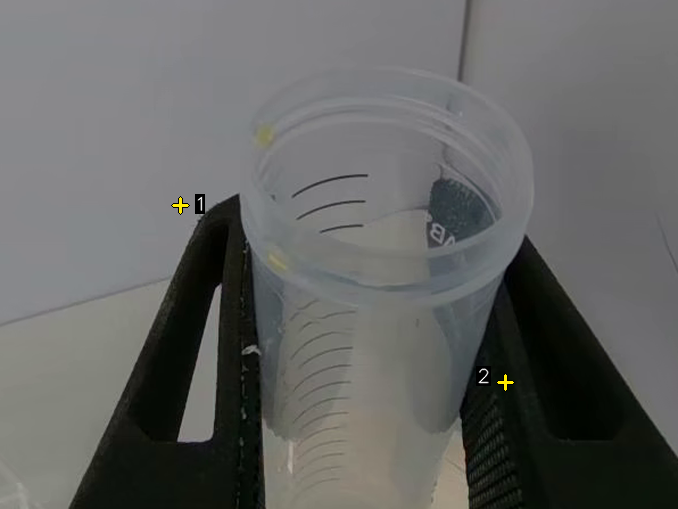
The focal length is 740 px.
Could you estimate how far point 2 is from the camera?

Approx. 12.4 centimeters

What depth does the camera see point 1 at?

Approx. 30.1 centimeters

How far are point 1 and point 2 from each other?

Approx. 20.4 centimeters

